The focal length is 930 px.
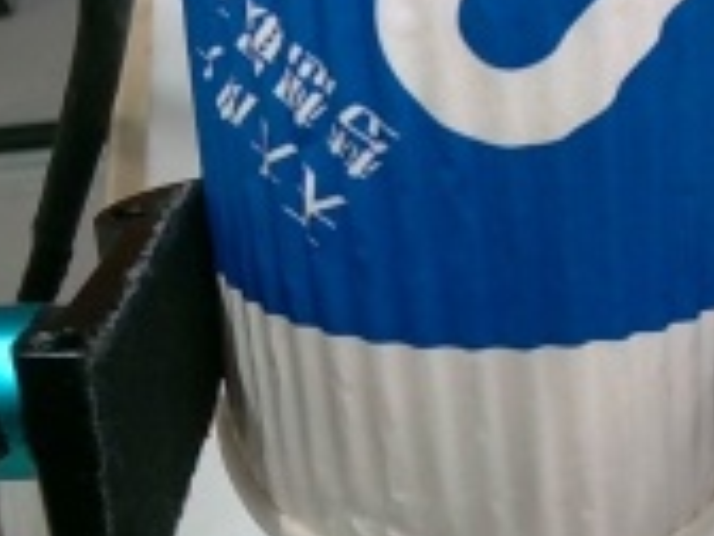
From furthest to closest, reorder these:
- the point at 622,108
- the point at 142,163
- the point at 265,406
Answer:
1. the point at 142,163
2. the point at 265,406
3. the point at 622,108

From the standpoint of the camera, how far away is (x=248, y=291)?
89 mm

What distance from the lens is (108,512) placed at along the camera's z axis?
0.244ft

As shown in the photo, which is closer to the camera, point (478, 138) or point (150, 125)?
point (478, 138)

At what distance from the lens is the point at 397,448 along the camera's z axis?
0.084 m

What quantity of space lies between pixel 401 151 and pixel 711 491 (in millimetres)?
49

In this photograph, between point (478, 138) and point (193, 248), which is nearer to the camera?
point (478, 138)

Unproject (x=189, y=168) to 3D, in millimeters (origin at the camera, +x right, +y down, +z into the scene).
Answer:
(-59, -35, 331)

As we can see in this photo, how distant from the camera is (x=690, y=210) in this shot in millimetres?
78

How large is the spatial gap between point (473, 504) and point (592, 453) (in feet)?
0.039

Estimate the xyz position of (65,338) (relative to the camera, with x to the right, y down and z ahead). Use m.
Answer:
(-0.023, 0.006, 0.074)

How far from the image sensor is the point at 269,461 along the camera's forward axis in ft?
0.310

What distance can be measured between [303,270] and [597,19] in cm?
3.2

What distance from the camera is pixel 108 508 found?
0.074 metres

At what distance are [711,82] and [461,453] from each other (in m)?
0.038

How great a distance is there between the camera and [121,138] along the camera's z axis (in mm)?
350

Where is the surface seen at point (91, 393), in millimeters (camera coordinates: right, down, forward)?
(-20, 10, 72)

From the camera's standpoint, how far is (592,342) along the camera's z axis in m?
0.079

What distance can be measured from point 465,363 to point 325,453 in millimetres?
17

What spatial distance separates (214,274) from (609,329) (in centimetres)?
4.3

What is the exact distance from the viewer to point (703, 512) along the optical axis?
0.092 meters

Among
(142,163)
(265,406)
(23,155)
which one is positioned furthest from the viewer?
(23,155)
